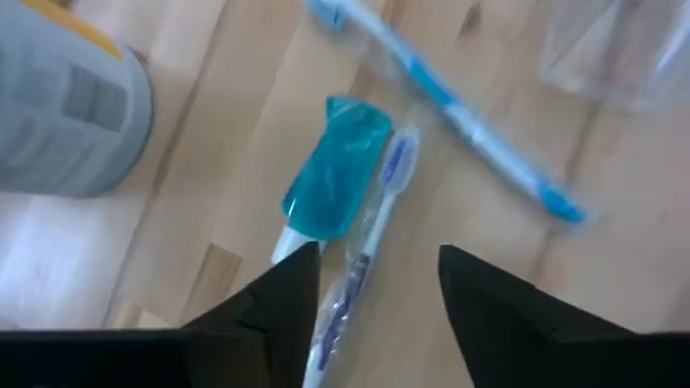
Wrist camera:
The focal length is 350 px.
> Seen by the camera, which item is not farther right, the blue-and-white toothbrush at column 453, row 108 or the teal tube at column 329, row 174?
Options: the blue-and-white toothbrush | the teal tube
the teal tube
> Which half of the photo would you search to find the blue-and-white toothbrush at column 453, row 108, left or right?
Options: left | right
right
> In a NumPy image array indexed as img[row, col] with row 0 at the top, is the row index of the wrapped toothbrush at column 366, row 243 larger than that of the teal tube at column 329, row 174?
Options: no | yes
yes
